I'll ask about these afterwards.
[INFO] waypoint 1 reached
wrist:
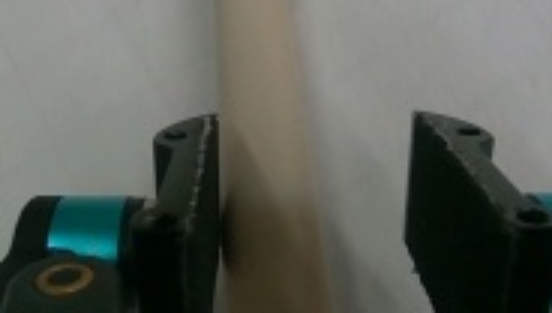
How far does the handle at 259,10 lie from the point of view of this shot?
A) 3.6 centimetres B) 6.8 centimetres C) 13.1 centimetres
C)
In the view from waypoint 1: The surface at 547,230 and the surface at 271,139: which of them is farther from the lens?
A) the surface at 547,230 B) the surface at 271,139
B)
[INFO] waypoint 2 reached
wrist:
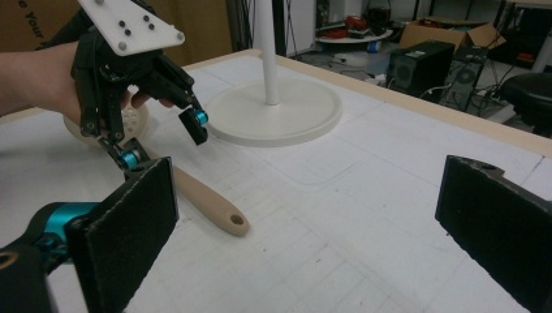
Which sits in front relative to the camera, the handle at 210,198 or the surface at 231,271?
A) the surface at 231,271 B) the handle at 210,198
A)
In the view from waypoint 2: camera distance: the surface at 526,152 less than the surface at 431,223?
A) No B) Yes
A)
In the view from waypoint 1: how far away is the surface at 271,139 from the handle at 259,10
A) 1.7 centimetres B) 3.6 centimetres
B)
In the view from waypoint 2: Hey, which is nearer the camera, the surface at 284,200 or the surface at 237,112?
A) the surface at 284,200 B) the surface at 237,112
A)
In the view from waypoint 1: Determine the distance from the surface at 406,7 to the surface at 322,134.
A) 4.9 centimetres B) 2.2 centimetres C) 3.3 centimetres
C)
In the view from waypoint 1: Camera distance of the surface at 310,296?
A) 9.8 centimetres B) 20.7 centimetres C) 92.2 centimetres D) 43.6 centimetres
A)
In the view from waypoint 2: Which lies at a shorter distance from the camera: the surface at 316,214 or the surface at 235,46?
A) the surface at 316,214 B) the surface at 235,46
A)
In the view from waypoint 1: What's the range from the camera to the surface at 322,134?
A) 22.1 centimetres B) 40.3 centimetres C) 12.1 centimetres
C)
